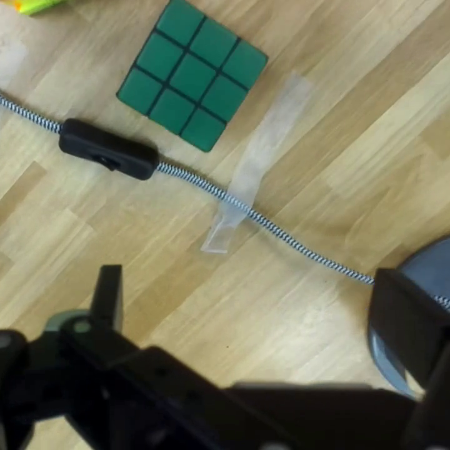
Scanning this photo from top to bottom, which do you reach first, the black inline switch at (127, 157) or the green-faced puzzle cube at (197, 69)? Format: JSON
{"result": "the green-faced puzzle cube"}
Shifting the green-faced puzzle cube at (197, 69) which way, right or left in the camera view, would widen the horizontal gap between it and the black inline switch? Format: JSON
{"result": "right"}
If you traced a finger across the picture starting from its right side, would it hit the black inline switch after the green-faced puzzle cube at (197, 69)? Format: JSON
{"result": "yes"}
